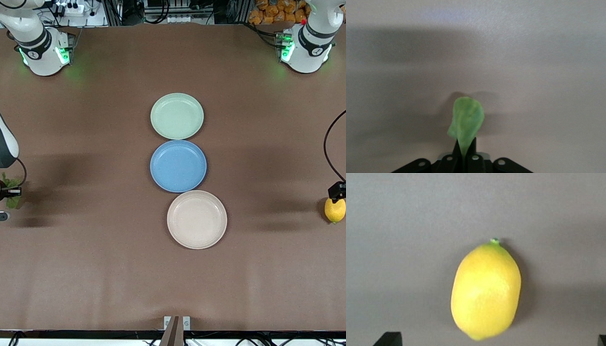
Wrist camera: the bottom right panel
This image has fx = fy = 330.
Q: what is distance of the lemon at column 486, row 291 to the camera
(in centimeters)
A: Roughly 28.6 centimeters.
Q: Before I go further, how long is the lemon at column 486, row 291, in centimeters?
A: Around 9.6 centimeters, longest side.
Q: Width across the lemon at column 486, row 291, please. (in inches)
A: 2.4 inches
